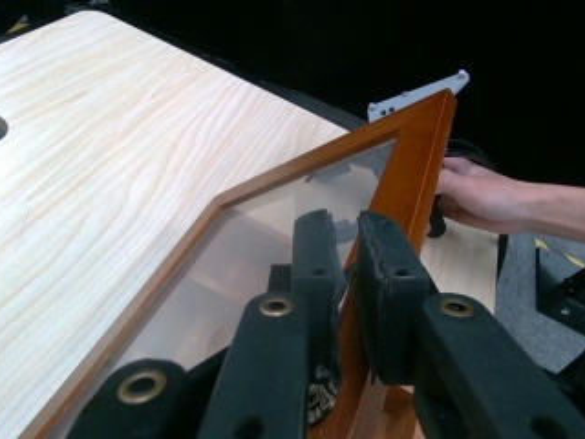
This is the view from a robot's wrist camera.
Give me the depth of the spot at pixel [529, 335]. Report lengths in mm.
1281 mm
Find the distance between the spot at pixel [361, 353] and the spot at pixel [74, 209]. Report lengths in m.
0.317 m
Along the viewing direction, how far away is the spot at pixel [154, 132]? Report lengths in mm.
413 mm
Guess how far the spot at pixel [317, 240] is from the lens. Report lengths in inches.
3.7 in
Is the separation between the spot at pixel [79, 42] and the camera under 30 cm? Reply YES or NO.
NO
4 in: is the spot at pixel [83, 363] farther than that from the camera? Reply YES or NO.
YES
